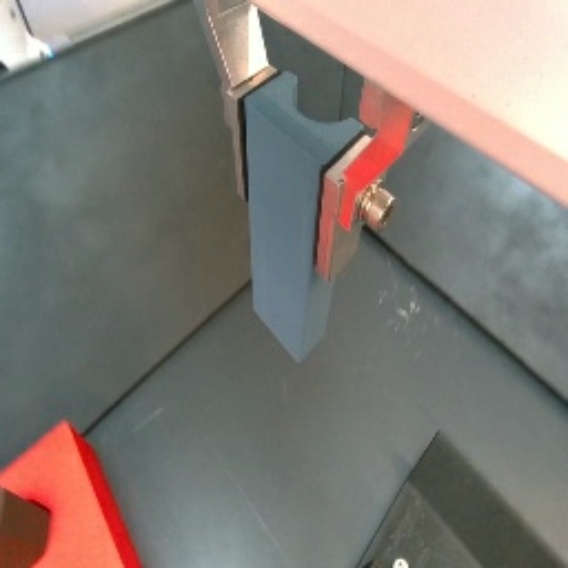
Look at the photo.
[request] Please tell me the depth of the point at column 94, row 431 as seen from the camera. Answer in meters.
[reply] 0.302 m
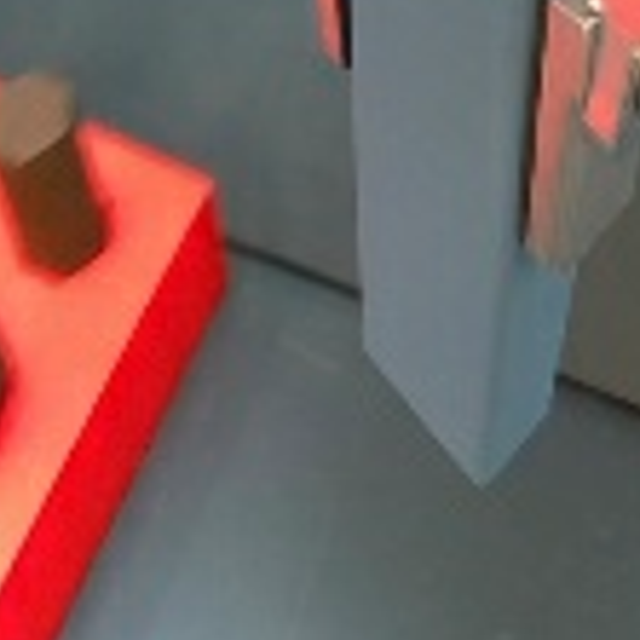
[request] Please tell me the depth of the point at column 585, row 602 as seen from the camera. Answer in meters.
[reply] 0.338 m
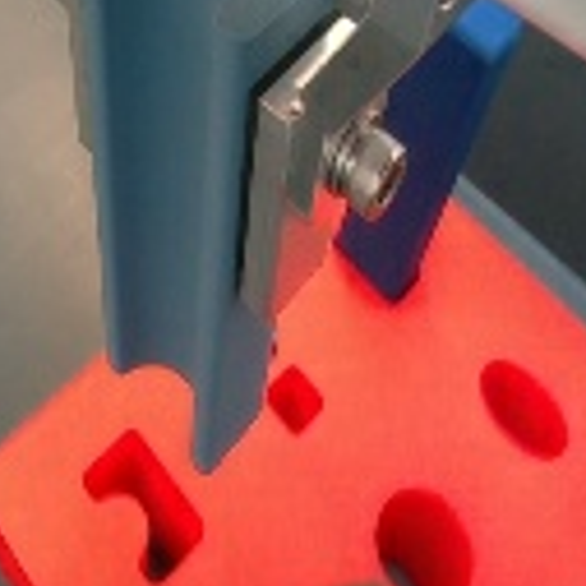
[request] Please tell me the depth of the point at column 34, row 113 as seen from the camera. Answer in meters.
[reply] 0.395 m
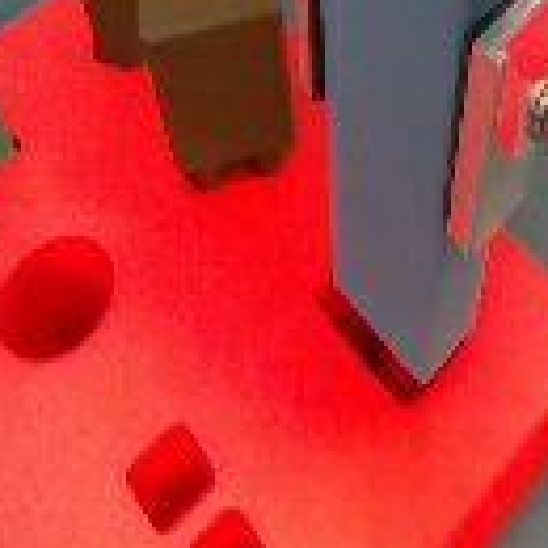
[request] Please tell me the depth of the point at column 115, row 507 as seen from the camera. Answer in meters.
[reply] 0.178 m
